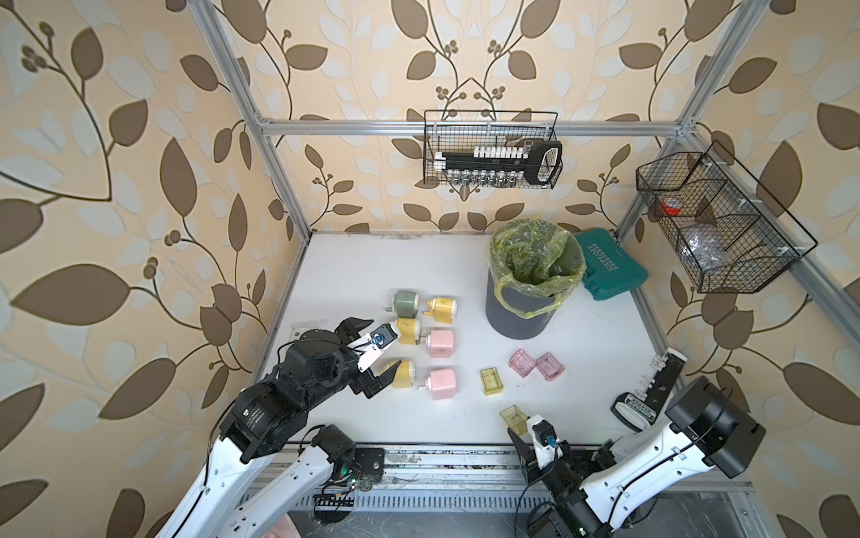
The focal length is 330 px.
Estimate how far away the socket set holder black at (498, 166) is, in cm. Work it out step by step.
Physical span ~ 11.3 cm
Edge pixels: (497, 145), (499, 187)
Span in pixels = sqrt((499 - 497)**2 + (187 - 145)**2) = 42 px
Distance from the camera = focal length * physical span / span in pixels = 330 * 11.3 / 42 = 88.8 cm
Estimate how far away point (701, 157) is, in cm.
83.4
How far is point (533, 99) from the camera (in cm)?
88.5
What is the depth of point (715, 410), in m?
0.46
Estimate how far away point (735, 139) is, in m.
0.78
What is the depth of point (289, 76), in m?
0.85
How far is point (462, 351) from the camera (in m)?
0.94
